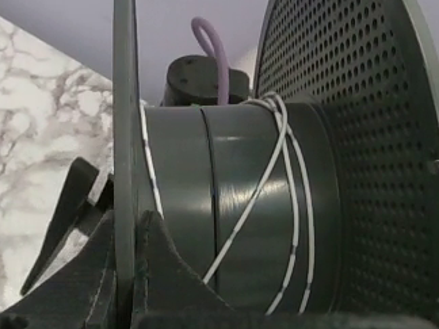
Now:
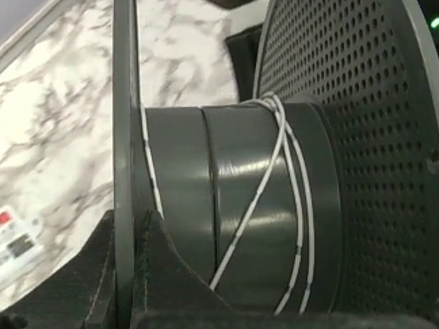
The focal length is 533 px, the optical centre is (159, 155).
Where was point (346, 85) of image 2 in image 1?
moved
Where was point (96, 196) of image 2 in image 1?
out of view
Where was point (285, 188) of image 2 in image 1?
moved
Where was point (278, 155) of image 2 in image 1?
moved
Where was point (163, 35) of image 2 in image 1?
out of view
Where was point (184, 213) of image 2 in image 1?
moved
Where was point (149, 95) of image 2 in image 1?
out of view
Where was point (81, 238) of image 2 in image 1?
out of view
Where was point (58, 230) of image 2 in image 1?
out of view
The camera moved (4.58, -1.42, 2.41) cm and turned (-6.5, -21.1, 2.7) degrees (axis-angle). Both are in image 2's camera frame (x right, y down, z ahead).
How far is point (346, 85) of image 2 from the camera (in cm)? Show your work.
Same point in image 1: it moved, so can't triangulate
Estimated depth ≈ 16.3 cm
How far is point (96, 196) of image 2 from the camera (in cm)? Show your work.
Same point in image 1: out of view, so can't triangulate
Estimated depth ≈ 63.6 cm
